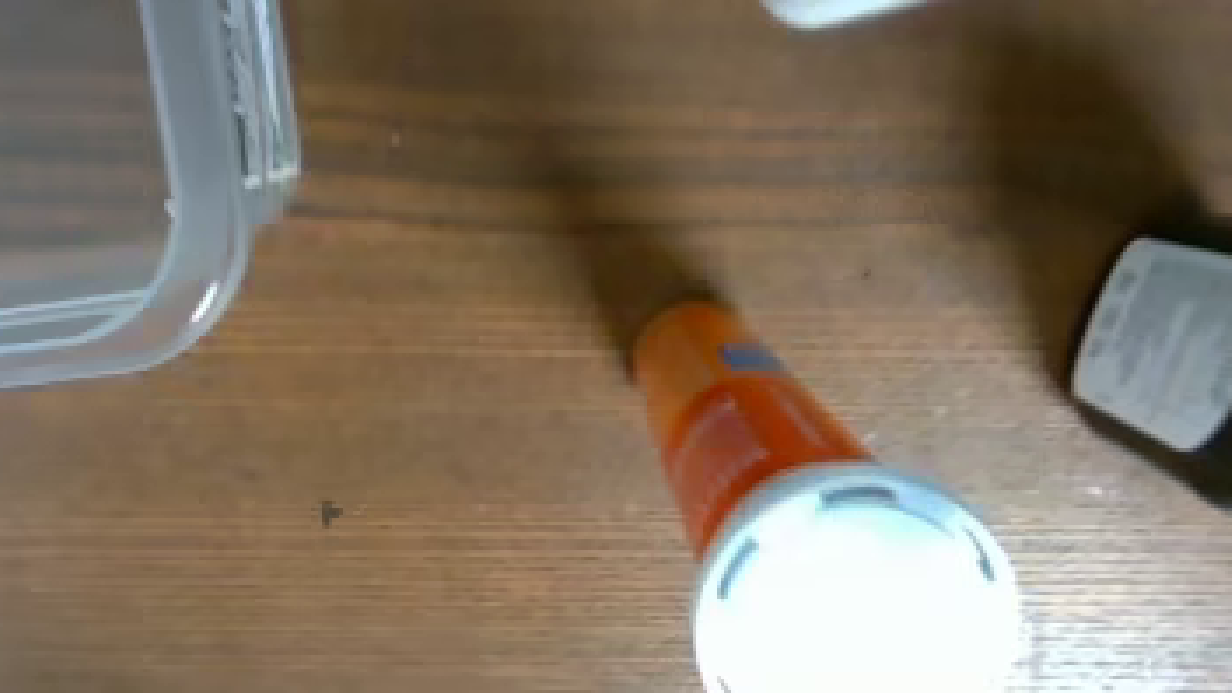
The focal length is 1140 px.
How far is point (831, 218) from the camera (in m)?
0.246
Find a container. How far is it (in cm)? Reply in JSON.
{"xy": [859, 586], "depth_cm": 11.6}
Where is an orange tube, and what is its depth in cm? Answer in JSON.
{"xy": [743, 425], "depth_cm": 15.2}
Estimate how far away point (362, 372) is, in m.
0.250
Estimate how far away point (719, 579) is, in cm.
11.9
